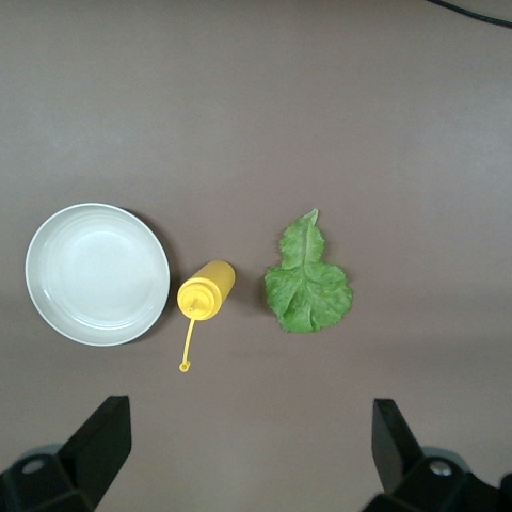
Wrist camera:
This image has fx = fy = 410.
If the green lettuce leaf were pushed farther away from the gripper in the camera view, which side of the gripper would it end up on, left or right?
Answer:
right
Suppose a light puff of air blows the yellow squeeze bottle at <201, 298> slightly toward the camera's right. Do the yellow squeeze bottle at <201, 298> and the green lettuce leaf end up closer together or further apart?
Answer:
closer together
